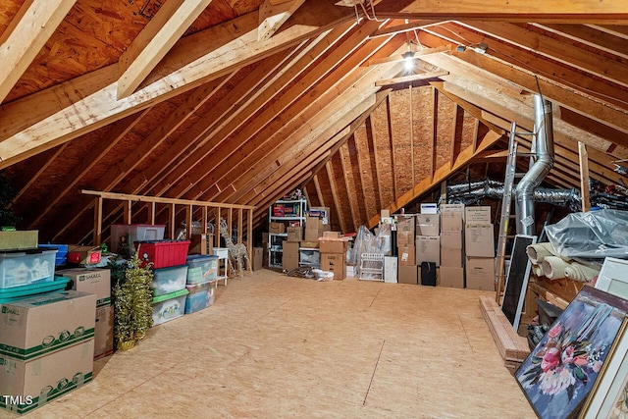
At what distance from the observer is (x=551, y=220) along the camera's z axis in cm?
668

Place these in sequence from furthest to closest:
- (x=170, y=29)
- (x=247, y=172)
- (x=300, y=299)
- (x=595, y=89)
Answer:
(x=247, y=172) → (x=300, y=299) → (x=595, y=89) → (x=170, y=29)

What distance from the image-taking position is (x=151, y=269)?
11.0 ft

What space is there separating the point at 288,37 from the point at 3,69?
1669 millimetres

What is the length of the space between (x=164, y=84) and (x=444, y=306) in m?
4.21

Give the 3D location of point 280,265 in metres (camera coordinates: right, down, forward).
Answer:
(-0.88, 1.45, 7.88)

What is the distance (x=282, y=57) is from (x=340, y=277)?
443 centimetres

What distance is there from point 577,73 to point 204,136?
391cm

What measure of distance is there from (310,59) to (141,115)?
5.86 feet

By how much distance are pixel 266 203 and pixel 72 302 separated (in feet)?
17.3

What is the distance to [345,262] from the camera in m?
6.59

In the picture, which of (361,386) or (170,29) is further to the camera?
(361,386)

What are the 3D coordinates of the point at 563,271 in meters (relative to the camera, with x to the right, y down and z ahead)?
(2.11, 0.52, 2.56)

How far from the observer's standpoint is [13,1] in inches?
58.4

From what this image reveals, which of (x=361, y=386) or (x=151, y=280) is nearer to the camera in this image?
(x=361, y=386)

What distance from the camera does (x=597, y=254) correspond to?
7.81 feet

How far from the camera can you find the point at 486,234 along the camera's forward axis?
5469 mm

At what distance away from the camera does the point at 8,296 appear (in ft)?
6.46

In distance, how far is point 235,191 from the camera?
5809 mm

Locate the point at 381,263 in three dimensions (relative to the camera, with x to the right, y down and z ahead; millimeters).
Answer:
(1417, 1138, 6398)

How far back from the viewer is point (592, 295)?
2.03 meters

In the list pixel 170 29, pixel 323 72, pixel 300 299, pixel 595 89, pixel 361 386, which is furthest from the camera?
pixel 300 299
